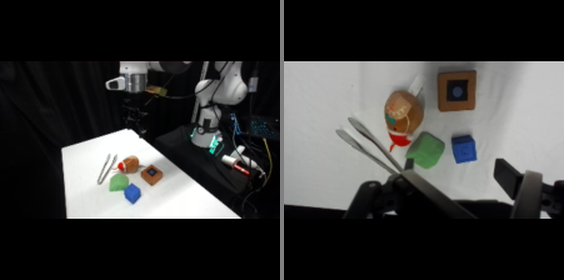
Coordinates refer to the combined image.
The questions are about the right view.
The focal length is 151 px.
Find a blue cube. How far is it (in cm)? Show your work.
Location: (463, 149)
Edge pixels: (462, 135), (466, 161)
Apparent span = √((466 - 462)² + (161 - 135)²) = 26 px
True span ≈ 7.4 cm
Distance from the camera = focal length · true span / apparent span = 151 · 7.4 / 26 = 43.0 cm
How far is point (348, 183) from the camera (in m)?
0.504
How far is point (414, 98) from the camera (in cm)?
36.2
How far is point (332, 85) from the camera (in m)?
0.401
